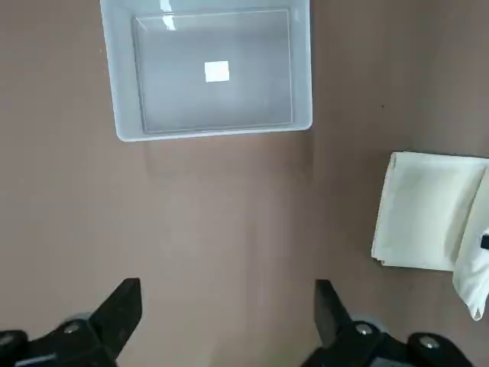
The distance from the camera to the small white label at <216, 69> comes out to 57 cm.
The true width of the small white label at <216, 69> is 5 cm.
